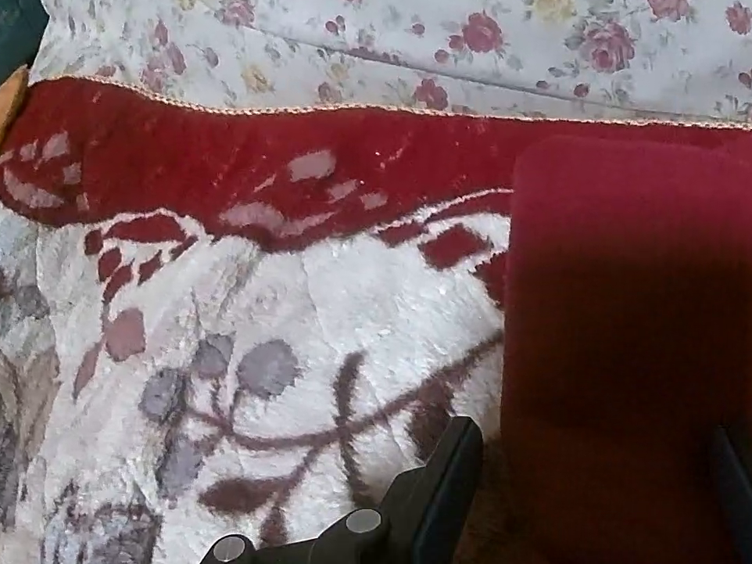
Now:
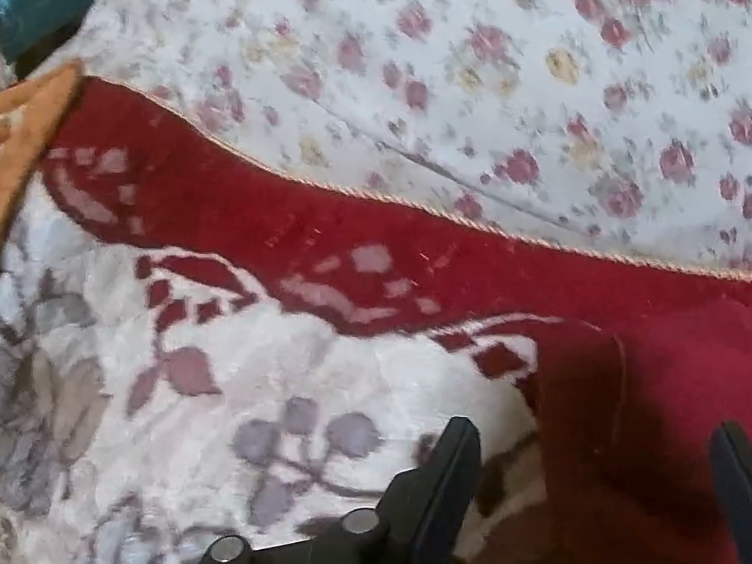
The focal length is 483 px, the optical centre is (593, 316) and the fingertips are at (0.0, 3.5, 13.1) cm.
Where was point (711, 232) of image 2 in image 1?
[727, 75]
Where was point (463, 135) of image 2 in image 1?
[409, 14]
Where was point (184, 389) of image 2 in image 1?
[118, 355]
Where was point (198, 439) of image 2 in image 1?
[121, 406]
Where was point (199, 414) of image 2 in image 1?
[126, 379]
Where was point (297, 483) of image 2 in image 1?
[205, 439]
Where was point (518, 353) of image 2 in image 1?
[480, 233]
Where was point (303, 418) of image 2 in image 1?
[216, 358]
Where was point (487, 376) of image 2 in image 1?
[437, 268]
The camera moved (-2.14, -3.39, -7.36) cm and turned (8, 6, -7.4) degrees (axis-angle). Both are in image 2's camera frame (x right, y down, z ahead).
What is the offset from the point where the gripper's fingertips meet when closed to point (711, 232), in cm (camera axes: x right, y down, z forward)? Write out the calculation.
In image 1: (727, 75)
Lens distortion: too large to triangulate
Depth by eye ≈ 35.7 cm
Right of the camera ≈ 9.1 cm
Down from the camera ≈ -6.4 cm
From the fingertips = (right, down, depth) - fingertips = (9.1, -6.4, 35.7) - (0.0, 3.5, 13.1) = (9.1, -9.9, 22.6) cm
If I closed now, would that point be between the fingertips? no
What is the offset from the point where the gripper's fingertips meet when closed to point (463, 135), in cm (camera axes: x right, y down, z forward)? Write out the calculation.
In image 1: (409, 14)
Lens distortion: too large to triangulate
Depth by eye ≈ 32.1 cm
Right of the camera ≈ -9.3 cm
Down from the camera ≈ -13.0 cm
From the fingertips = (right, down, depth) - fingertips = (-9.3, -13.0, 32.1) - (0.0, 3.5, 13.1) = (-9.3, -16.5, 19.0) cm
If I closed now, would that point be between the fingertips? no
